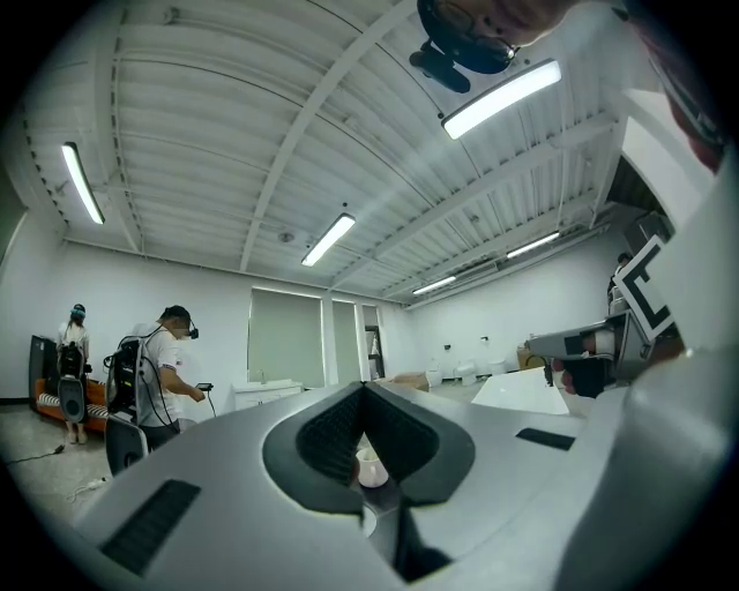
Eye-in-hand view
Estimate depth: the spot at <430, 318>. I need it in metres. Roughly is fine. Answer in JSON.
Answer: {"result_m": 5.3}
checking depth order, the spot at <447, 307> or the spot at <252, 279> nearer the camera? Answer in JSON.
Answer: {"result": "spot at <252, 279>"}
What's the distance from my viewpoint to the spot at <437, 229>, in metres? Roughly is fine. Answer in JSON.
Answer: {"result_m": 2.6}
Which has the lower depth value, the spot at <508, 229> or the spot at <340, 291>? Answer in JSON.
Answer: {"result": "spot at <508, 229>"}
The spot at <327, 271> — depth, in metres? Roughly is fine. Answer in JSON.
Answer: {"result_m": 3.5}
